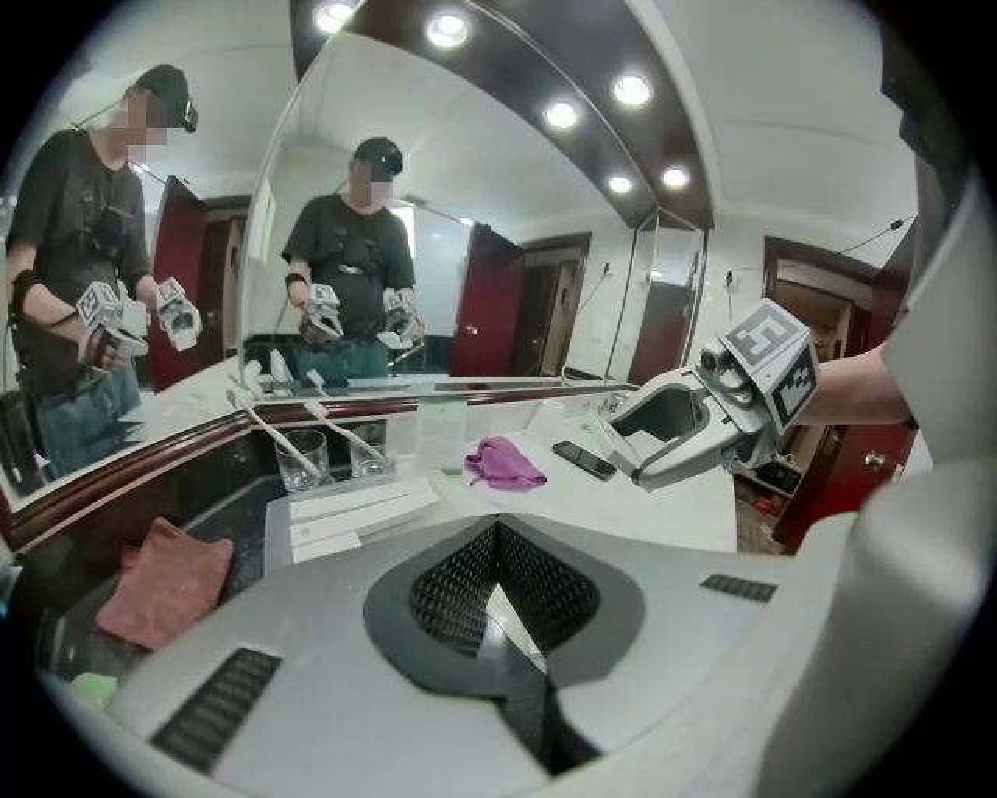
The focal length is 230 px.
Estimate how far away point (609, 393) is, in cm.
102.1
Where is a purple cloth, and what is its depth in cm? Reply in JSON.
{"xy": [507, 463], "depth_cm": 45.9}
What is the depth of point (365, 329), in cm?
86.6
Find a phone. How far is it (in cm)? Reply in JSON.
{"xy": [586, 460], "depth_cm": 56.3}
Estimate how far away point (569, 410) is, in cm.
83.4
